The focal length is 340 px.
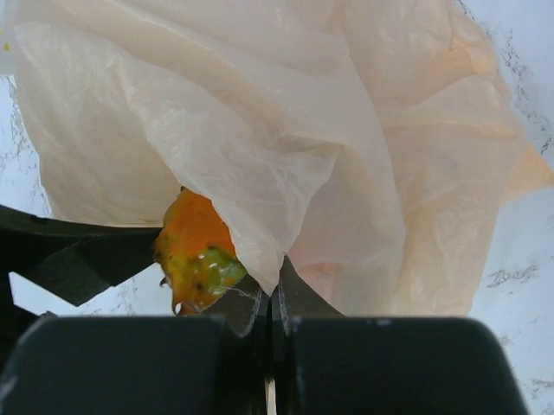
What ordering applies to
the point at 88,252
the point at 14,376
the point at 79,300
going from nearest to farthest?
the point at 14,376 < the point at 88,252 < the point at 79,300

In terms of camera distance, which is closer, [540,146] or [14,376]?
[14,376]

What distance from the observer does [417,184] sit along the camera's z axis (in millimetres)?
253

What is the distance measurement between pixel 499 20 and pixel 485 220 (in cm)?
15.9

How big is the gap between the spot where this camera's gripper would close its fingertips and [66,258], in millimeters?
118

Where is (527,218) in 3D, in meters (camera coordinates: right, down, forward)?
(0.203, 0.008, 0.270)

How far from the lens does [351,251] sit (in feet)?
0.737

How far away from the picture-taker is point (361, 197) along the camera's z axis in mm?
224

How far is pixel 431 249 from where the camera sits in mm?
251

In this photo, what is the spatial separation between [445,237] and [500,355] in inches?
9.53

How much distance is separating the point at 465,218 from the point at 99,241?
0.246 metres

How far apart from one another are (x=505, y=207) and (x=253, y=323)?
0.282 meters

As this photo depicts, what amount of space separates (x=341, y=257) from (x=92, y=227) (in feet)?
0.495

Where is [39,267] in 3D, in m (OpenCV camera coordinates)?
(-0.126, 0.032, 0.179)

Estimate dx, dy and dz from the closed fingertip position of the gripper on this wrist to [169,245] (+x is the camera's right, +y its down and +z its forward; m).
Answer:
(-0.051, -0.002, 0.021)

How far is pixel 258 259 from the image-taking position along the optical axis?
0.122 m

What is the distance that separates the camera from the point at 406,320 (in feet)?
0.111

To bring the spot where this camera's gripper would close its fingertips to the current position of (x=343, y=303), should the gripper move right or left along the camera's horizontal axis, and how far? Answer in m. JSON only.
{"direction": "right", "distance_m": 0.049}

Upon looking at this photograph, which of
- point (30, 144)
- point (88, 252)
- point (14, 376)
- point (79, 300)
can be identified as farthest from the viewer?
point (30, 144)

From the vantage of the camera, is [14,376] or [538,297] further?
[538,297]

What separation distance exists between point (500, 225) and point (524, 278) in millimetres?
48

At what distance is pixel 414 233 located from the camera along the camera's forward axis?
25.3cm

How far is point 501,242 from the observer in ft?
0.905

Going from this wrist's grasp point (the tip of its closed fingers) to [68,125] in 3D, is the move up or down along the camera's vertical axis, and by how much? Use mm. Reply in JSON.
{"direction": "up", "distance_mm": 69}

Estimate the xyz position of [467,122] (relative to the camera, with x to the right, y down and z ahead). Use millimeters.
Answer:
(141, -63, 245)

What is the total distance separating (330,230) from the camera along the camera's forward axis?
0.706 feet
